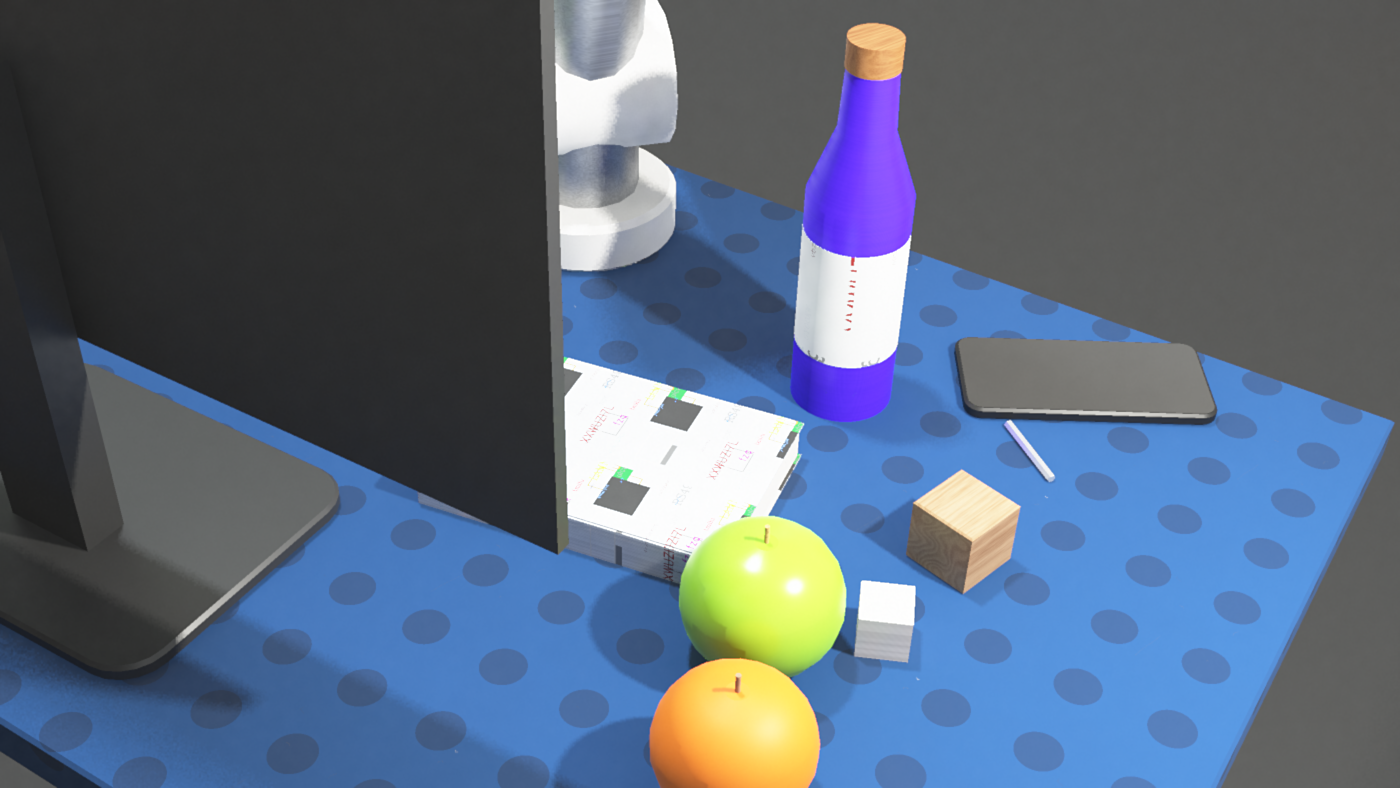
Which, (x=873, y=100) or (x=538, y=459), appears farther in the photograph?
(x=873, y=100)

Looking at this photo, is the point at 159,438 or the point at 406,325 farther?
the point at 159,438

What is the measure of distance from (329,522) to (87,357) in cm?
21.8

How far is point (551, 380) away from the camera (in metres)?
0.66

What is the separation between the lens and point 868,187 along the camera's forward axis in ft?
2.96

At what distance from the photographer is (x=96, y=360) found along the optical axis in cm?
101.8

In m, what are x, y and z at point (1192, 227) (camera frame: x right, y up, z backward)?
(0.709, 0.240, -2.453)

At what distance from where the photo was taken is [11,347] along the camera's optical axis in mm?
806

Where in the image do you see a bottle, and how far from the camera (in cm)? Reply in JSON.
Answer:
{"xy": [855, 241], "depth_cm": 91.5}

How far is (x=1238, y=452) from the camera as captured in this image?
98.1 cm

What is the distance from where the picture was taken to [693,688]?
0.74 metres

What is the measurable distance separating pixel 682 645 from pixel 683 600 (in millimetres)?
46

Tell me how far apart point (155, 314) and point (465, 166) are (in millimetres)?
231

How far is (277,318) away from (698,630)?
0.24 m

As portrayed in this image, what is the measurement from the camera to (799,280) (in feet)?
3.16

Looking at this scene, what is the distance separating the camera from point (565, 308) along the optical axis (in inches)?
42.24

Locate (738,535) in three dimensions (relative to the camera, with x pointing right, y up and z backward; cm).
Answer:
(1.8, -6.7, -81.0)

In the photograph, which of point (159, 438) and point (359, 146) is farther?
point (159, 438)
